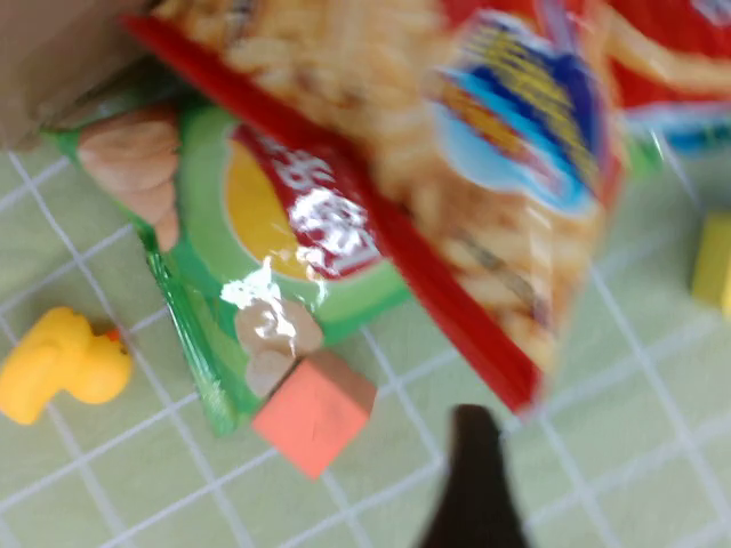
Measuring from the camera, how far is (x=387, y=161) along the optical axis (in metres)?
0.181

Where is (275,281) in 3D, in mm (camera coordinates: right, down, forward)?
(-30, -1, 240)

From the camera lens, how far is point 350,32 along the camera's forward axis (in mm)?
181

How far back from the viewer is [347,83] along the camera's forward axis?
7.25 inches

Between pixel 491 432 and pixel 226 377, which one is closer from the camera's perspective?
pixel 491 432

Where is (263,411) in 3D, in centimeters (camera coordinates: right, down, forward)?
(-3.9, 5.1, 27.6)

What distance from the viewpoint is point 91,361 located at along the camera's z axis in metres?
0.290

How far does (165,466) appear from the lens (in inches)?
12.43

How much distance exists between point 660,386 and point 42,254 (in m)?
0.276

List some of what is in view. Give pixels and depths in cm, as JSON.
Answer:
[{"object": "green bag", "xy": [286, 228], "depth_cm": 23.2}, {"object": "red bag", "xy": [480, 171], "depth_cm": 17.2}]

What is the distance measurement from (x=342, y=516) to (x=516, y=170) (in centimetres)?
19.8

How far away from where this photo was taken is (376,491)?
306 mm

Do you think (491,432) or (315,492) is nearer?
(491,432)

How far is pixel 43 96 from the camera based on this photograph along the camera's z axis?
0.238m

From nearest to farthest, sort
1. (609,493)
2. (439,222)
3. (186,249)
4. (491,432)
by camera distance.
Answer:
(491,432) < (439,222) < (186,249) < (609,493)

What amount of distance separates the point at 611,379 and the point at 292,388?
0.441 ft

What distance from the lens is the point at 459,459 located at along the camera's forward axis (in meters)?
0.091

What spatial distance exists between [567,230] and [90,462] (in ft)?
0.813
